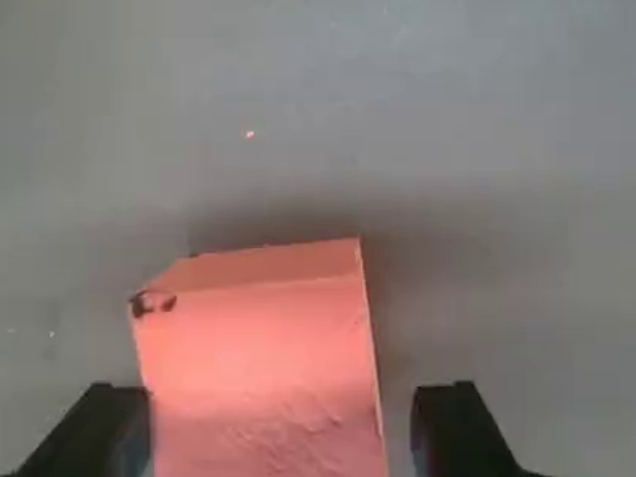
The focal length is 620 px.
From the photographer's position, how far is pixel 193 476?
152 millimetres

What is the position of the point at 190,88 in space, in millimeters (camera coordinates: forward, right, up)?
(204, -43, 51)

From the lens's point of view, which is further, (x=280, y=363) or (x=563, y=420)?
(x=563, y=420)

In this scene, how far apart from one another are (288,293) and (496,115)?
0.332ft

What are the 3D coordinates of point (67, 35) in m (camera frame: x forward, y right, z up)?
(0.204, -0.085, 0.069)

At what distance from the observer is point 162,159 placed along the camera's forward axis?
209 mm

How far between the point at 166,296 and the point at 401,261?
0.293 feet

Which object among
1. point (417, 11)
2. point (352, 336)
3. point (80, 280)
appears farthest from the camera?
point (80, 280)

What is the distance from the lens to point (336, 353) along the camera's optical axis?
0.15m

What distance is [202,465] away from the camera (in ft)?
0.49

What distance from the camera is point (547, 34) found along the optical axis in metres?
0.20

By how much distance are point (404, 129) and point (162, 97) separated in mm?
82

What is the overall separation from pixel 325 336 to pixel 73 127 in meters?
0.12

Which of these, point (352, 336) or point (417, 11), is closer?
point (352, 336)

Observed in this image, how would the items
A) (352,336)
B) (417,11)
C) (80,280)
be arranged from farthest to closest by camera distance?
(80,280) > (417,11) > (352,336)

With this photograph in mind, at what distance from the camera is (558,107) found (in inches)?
7.80

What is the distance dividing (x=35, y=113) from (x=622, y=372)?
0.22m

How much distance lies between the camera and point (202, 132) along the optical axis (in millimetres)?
206

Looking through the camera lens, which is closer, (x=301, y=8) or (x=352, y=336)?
(x=352, y=336)

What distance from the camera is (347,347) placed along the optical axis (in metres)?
0.14

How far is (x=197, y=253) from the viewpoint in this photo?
21.2 centimetres

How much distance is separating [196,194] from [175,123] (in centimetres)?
2.5

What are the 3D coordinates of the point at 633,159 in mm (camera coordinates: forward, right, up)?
(199, 104, 26)
